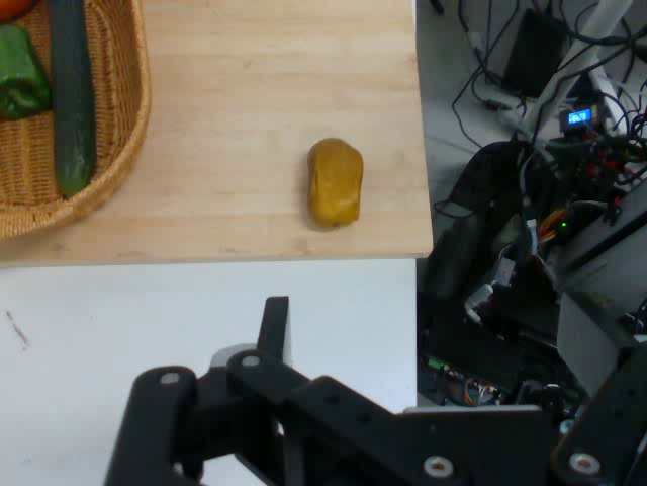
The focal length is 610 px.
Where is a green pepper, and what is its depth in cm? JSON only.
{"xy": [20, 73], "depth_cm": 59.8}
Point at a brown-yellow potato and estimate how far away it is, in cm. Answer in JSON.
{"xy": [335, 184], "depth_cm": 59.2}
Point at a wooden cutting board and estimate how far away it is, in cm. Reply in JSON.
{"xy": [252, 100], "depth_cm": 66.9}
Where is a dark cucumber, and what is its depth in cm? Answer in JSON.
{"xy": [73, 90], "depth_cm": 60.7}
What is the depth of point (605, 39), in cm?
92.5
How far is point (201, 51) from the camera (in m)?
0.687
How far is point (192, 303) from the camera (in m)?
0.605
